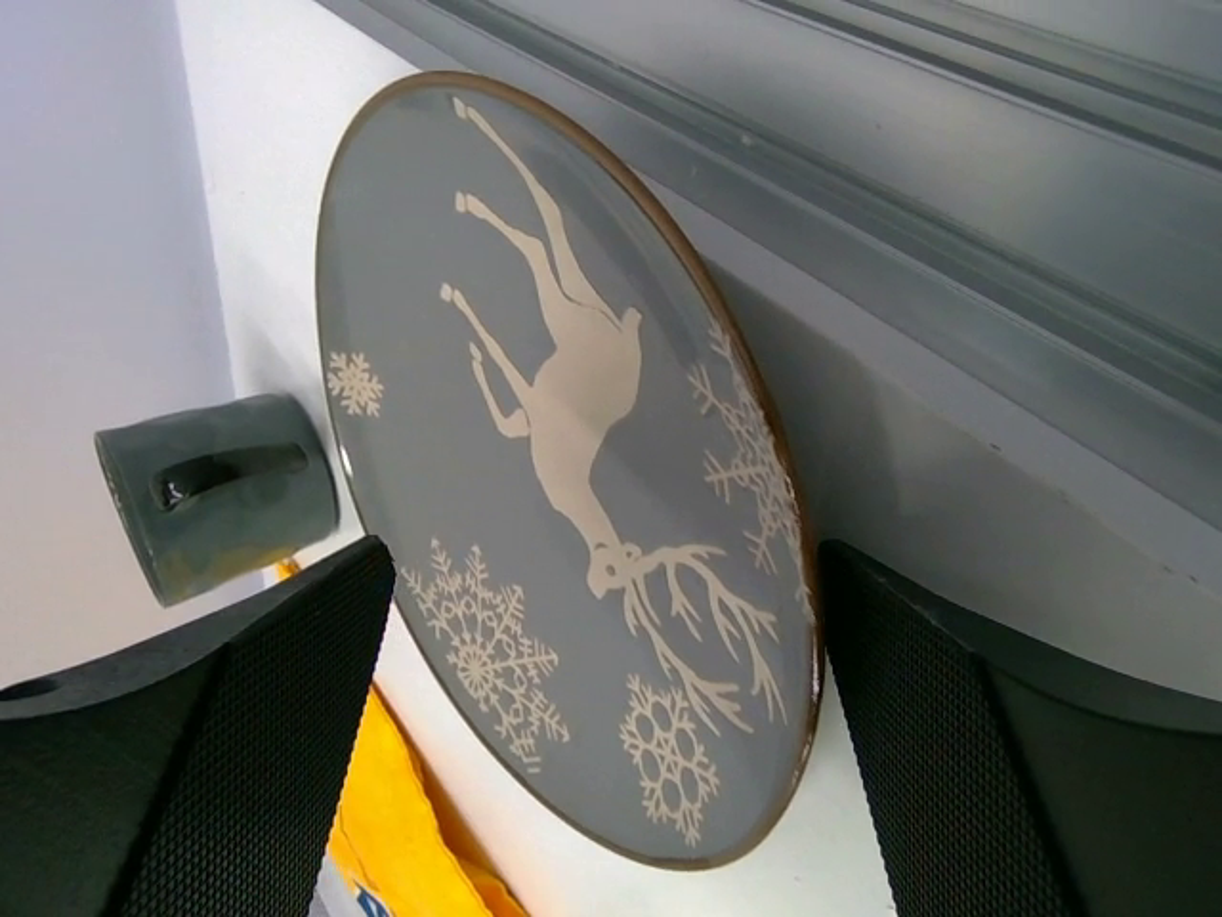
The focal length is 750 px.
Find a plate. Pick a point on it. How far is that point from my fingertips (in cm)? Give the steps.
Where the fingertips would meet: at (599, 548), depth ≈ 14.9 cm
Plate: at (566, 459), depth ≈ 19.6 cm
Ahead = object depth − fingertip depth = 19.6 − 14.9 = 4.7 cm
Right of the fingertips ≈ -1.0 cm
Down from the fingertips ≈ -1.8 cm
Total distance = √(ahead² + right² + down²) = √(4.7² + (-1.0)² + (-1.8)²) = 5.1 cm
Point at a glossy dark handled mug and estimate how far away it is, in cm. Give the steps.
Location: (222, 488)
Edges: (194, 410), (253, 568)
Size in the image = √((253 − 194)² + (568 − 410)²) = 169 px
True size ≈ 8.0 cm
Distance from the camera = focal length × true size ÷ size in the image = 750 × 8.0 ÷ 169 = 35.5 cm
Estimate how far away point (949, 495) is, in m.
0.127
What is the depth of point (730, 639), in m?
0.159
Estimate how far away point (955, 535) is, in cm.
12.8
